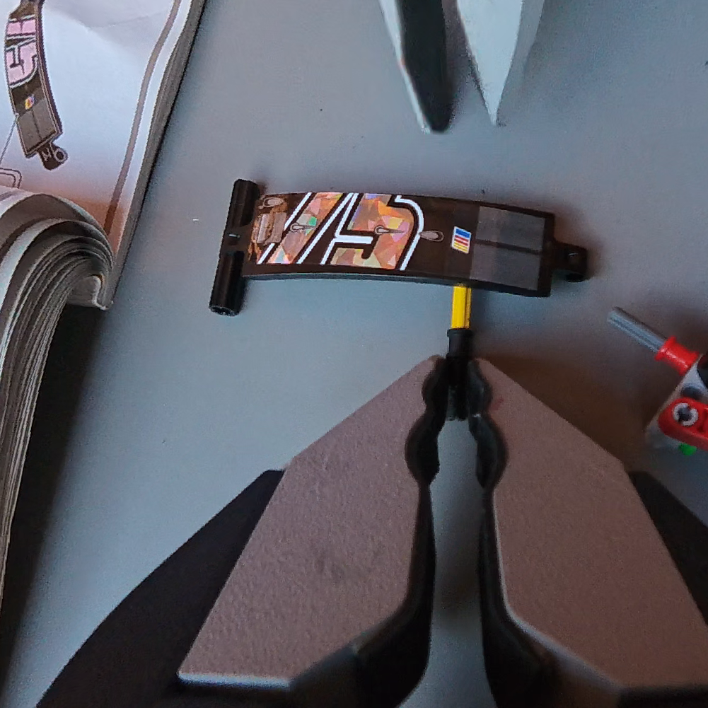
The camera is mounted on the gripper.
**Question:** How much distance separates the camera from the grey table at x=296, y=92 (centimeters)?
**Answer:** 19.6 cm

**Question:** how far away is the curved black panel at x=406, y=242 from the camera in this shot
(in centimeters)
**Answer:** 15.3 cm

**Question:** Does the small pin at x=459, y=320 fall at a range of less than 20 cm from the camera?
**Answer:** yep

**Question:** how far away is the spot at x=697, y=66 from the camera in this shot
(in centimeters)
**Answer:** 16.6 cm

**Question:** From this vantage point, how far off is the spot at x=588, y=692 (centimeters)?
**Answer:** 5.7 cm

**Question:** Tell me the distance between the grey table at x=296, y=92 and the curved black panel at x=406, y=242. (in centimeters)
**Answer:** 7.5 cm

